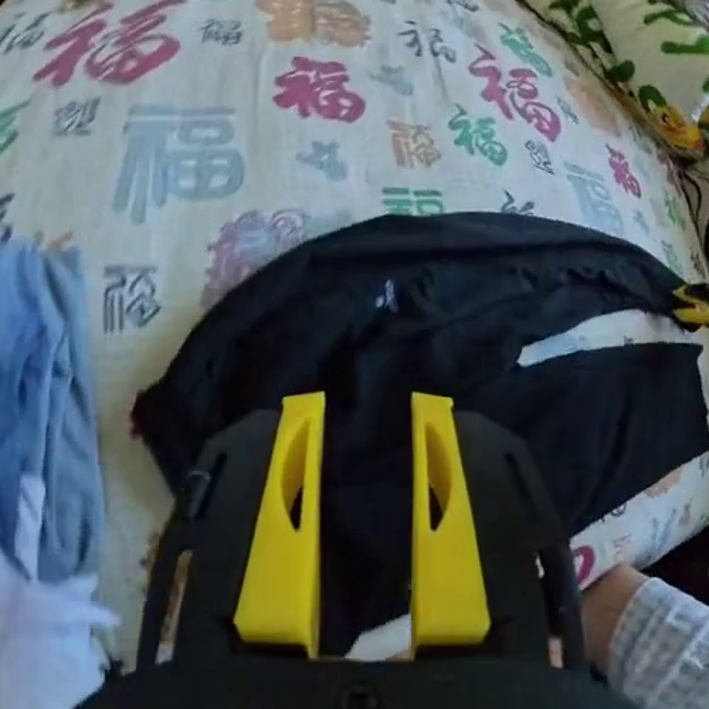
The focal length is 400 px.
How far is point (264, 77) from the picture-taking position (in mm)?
575

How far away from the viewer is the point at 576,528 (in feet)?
1.878

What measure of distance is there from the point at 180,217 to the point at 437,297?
0.368m

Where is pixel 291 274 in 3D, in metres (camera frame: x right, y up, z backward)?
(-0.079, 0.100, -0.490)

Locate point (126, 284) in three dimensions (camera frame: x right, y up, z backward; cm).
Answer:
(-27.8, 8.9, -44.2)

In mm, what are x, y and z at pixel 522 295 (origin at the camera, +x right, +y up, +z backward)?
(278, 101, -625)

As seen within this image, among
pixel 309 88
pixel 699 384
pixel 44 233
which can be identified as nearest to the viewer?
pixel 44 233

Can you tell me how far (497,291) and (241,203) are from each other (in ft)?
1.316

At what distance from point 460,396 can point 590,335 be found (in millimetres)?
334

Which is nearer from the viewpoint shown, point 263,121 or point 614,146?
point 263,121

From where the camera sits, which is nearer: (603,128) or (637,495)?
(637,495)

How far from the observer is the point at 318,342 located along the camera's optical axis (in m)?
0.476

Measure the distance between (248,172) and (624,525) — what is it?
902 mm

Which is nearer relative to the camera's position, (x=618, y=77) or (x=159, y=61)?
(x=159, y=61)

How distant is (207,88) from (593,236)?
30.16 inches

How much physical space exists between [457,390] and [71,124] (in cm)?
71.0

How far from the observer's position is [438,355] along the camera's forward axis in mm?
546

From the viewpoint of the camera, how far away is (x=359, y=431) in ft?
1.571

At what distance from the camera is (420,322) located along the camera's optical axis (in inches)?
21.43

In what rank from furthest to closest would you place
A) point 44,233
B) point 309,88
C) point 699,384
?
point 699,384 → point 309,88 → point 44,233

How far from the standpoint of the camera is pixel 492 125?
71.3 centimetres

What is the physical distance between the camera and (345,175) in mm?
573

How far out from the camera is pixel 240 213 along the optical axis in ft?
1.654
